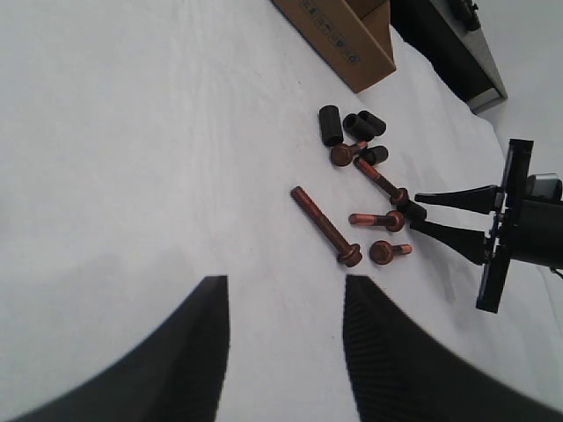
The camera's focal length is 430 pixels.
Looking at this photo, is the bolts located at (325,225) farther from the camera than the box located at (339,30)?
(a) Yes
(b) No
(b)
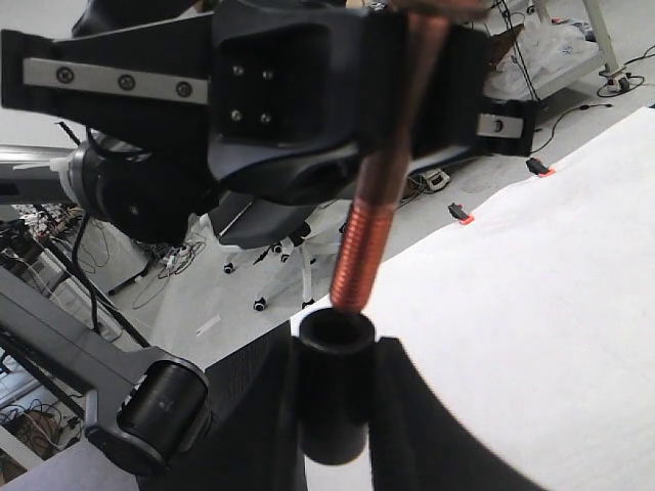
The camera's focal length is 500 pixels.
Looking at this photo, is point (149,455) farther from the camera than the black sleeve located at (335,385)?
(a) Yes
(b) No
(a)
